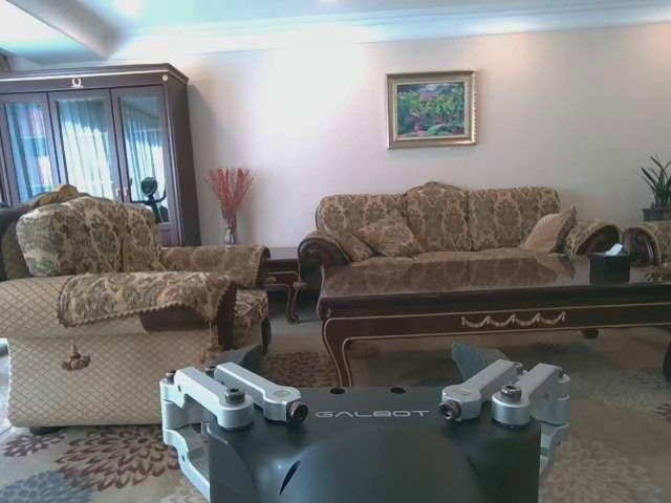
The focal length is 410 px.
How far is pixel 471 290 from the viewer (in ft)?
5.861

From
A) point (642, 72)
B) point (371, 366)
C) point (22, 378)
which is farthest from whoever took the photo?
point (642, 72)

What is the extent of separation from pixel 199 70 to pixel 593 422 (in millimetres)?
3884

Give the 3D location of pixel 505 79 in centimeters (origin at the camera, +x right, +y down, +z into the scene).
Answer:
(150.0, -159.8, 368.5)

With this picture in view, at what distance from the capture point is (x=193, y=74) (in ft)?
12.257

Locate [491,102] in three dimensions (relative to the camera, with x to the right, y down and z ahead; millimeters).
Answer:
(1378, -1401, 3716)

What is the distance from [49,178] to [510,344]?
384.4cm

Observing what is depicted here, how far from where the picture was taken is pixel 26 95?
337.1cm

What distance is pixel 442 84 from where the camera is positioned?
3690 millimetres

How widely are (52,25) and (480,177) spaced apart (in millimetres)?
3671

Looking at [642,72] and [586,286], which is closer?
[586,286]

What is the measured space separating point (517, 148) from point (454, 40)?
1.115 m

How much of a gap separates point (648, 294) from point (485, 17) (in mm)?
2917

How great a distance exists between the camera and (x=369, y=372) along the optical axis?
7.354 feet

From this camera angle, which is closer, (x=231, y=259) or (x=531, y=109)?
(x=231, y=259)

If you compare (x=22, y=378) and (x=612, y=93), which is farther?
(x=612, y=93)

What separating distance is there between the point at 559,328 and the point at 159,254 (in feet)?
7.075

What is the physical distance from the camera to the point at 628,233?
2.759 meters

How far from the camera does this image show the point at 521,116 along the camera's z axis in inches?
146.71

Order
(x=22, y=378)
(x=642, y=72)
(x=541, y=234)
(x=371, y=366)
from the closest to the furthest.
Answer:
(x=22, y=378), (x=371, y=366), (x=541, y=234), (x=642, y=72)

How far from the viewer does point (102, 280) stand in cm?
155.6

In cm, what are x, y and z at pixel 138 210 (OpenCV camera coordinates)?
(-112.4, -26.7, 232.5)

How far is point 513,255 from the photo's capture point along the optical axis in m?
3.155
